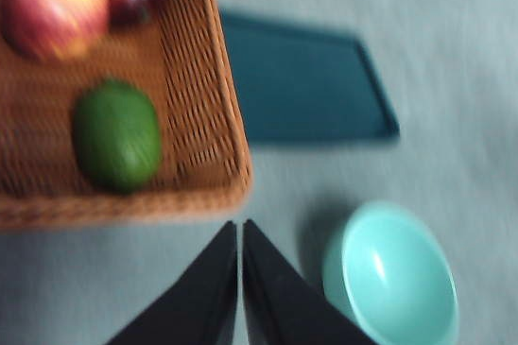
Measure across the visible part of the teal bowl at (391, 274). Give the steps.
Real span ≈ 12.2 cm
Edges: (339, 230), (458, 333)
Span in the image = √((458 − 339)² + (333 − 230)²) = 157 px
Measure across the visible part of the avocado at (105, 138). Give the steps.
Real span ≈ 5.6 cm
Edges: (74, 145), (159, 128)
Span in the image = √((159 − 74)² + (145 − 128)²) = 87 px
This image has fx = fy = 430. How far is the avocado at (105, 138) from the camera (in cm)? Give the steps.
Distance from the camera = focal length × real span ÷ span in the image = 430 × 5.6 ÷ 87 = 27.7 cm
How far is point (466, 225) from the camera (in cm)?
50.7
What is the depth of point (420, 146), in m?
0.535
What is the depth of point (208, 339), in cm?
7.6
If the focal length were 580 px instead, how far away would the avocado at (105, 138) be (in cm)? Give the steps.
Distance from the camera = focal length × real span ÷ span in the image = 580 × 5.6 ÷ 87 = 37.3 cm
